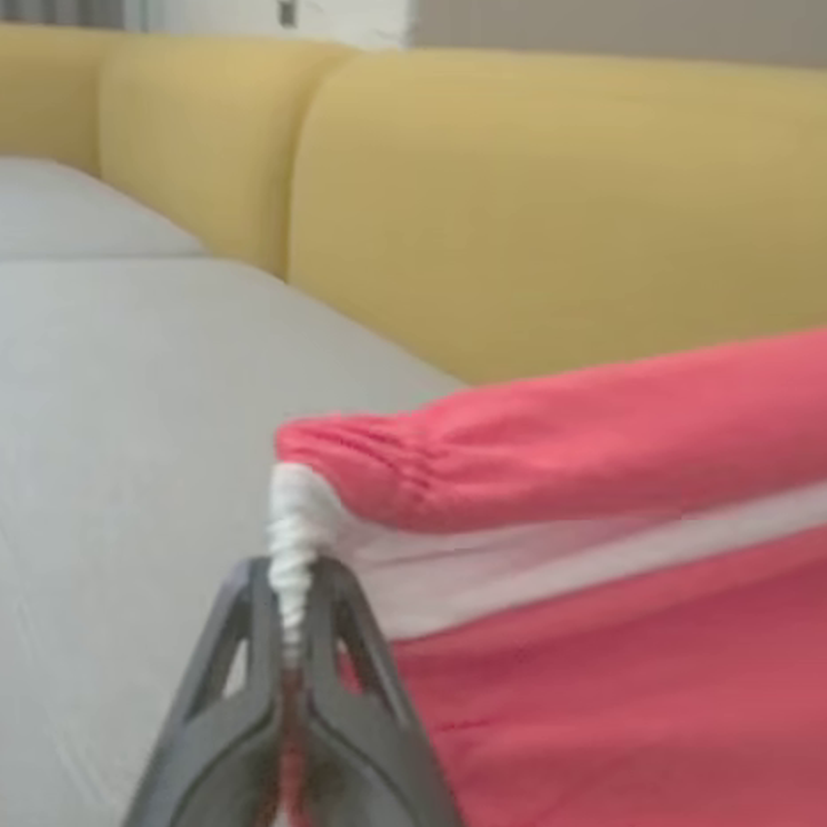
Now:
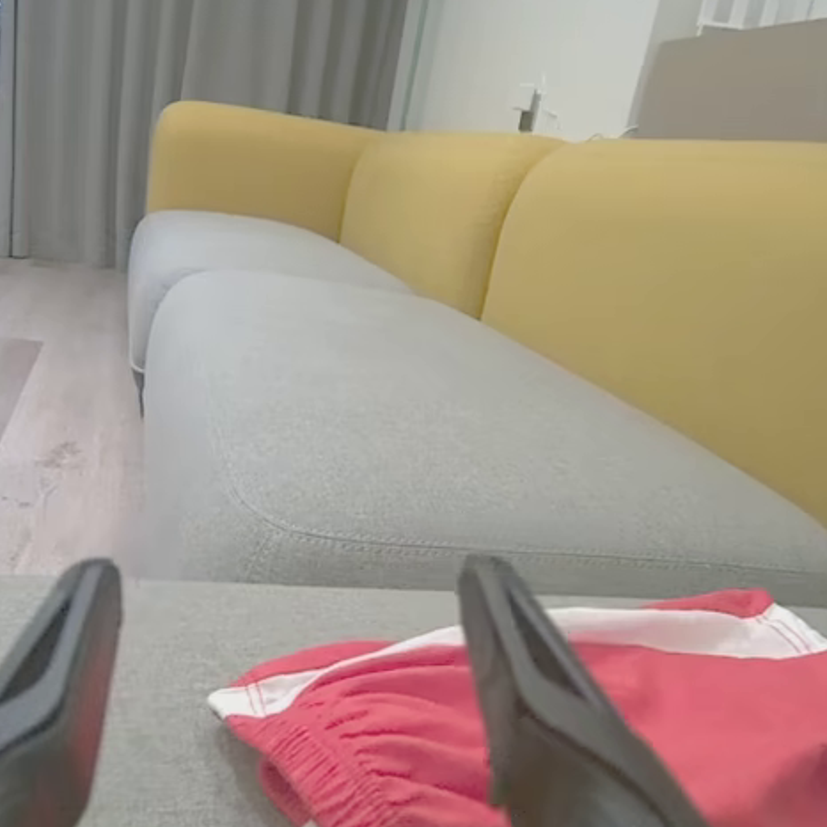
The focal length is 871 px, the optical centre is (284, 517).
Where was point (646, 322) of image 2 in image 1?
[493, 291]
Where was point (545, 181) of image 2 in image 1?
[338, 104]
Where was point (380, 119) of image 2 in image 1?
[115, 9]
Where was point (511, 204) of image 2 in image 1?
[300, 135]
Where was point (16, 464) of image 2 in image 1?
out of view
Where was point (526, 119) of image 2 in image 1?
[287, 12]
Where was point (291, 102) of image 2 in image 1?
out of view
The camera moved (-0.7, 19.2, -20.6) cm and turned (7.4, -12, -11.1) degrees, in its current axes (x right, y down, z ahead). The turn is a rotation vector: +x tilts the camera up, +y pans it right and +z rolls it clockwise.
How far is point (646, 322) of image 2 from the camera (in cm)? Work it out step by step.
Match in image 1: (493, 291)
Lens distortion: small
Without the rotation = (493, 291) rotated by (-7.4, 12, 11.1) degrees = (723, 459)
Parallax in y = 459 - 322 = 137 px
Pixels from centre = 459 - 517 = -58 px
Depth = (focal length * move down - pixels from centre * move ahead) / parallax = (871 * 19.2 - (-58) * (-20.6)) / 137 = (16723.2 - 1194.8) / 137 = 15528.4 / 137 = 113.3 cm
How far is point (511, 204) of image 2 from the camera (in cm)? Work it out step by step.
Match in image 1: (300, 135)
Lens distortion: small
Without the rotation = (300, 135) rotated by (-7.4, 12, 11.1) degrees = (543, 279)
Parallax in y = 279 - 204 = 75 px
Pixels from centre = 279 - 517 = -238 px
Depth = (focal length * move down - pixels from centre * move ahead) / parallax = (871 * 19.2 - (-238) * (-20.6)) / 75 = (16723.2 - 4902.8) / 75 = 11820.4 / 75 = 157.6 cm
